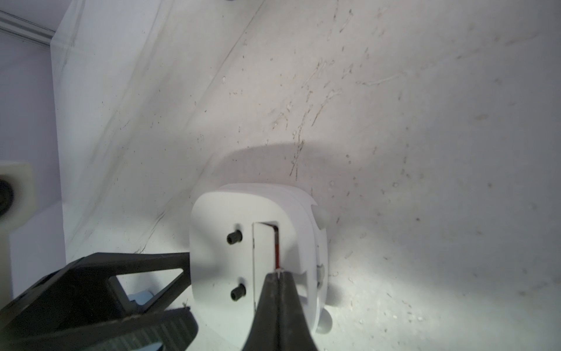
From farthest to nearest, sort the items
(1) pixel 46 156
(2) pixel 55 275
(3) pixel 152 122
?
(1) pixel 46 156
(3) pixel 152 122
(2) pixel 55 275

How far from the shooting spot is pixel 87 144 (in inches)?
14.24

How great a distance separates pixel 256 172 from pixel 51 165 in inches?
24.48

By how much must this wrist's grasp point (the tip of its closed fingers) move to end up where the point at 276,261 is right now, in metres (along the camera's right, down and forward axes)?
(-0.001, -0.006, 0.009)

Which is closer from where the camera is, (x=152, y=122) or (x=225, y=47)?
(x=225, y=47)

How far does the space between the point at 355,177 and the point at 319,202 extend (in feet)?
0.090

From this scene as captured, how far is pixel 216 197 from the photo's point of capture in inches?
4.88

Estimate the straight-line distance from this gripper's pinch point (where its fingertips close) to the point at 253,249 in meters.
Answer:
0.023

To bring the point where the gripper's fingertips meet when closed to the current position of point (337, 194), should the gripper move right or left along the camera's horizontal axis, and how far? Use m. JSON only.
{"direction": "right", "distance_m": 0.037}

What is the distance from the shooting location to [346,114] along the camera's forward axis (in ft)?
0.390

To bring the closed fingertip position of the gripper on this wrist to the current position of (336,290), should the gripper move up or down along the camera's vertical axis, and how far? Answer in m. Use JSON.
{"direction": "down", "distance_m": 0.020}

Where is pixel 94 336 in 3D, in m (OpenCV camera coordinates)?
(-0.080, 0.067, 0.086)

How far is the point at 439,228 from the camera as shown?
9.8 cm

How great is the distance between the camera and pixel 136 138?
10.21 inches

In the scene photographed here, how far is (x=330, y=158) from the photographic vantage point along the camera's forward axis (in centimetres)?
12.5

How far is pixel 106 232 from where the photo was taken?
1.059ft

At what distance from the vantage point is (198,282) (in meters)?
0.137

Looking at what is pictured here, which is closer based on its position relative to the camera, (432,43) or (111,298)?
(432,43)

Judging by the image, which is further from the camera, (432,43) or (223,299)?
(223,299)

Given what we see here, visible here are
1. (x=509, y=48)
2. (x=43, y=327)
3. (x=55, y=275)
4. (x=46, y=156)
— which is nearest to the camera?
(x=509, y=48)

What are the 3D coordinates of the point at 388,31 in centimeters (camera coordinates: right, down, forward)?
(6.1, -7.1, 10.6)

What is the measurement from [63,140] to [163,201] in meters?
0.423

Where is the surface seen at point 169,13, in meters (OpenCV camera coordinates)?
(-0.117, -0.160, 0.212)

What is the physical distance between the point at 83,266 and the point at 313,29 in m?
0.207

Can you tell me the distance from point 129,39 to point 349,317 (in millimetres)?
373

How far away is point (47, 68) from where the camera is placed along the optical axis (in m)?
0.481

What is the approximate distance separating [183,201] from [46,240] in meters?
0.532
